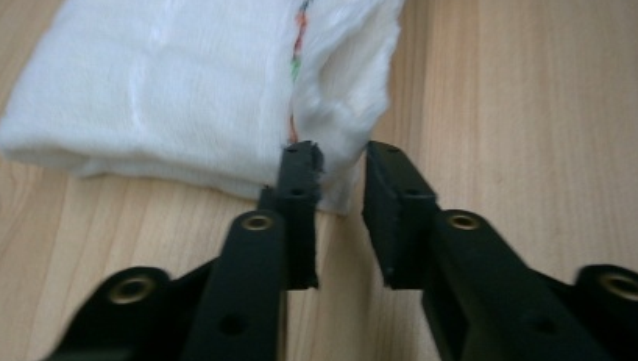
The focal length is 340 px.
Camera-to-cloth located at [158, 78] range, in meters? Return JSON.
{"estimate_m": 0.126}
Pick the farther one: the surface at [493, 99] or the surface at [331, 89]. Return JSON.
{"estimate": "surface at [493, 99]"}
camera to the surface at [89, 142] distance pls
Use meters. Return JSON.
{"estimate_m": 0.122}
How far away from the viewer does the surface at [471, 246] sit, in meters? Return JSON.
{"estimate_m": 0.067}
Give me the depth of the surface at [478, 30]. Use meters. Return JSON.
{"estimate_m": 0.151}
